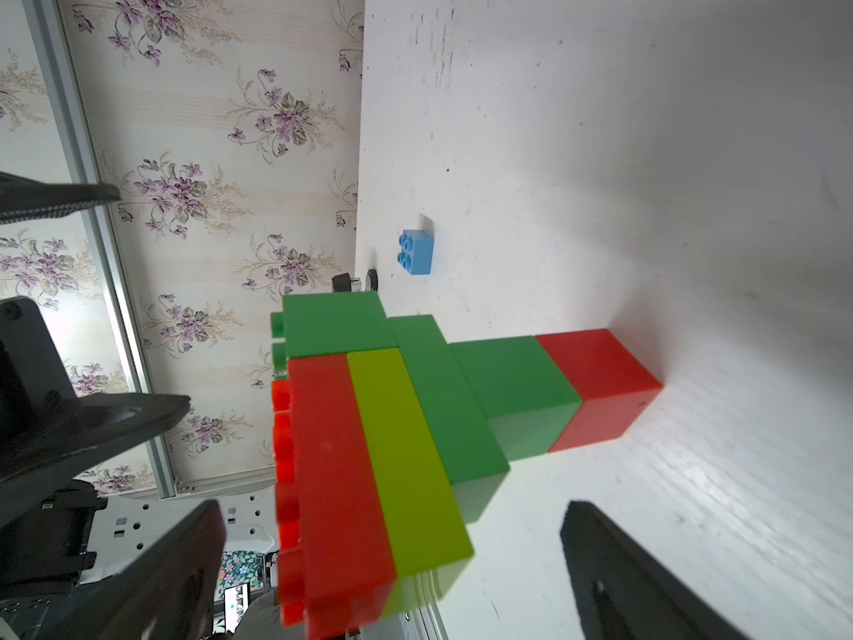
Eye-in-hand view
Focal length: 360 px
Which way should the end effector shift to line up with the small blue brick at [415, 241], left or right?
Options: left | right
right
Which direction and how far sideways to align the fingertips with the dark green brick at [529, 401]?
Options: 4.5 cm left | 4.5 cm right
4.5 cm right
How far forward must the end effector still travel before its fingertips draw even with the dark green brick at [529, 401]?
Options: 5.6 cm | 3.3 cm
3.3 cm
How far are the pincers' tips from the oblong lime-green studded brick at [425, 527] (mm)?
14 mm.
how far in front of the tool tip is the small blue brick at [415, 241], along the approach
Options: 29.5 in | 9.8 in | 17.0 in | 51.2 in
9.8 in
